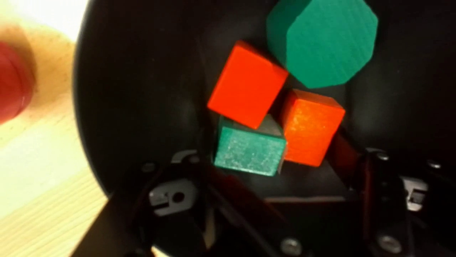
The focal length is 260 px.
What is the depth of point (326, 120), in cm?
13.5
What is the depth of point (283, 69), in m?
0.115
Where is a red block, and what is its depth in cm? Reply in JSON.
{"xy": [312, 132], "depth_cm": 13.8}
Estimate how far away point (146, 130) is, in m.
0.130
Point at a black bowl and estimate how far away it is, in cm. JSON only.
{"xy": [135, 64], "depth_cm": 11.9}
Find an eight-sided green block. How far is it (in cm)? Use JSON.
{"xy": [330, 43], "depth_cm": 10.1}
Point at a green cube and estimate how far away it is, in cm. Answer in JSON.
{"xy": [249, 152], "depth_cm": 12.8}
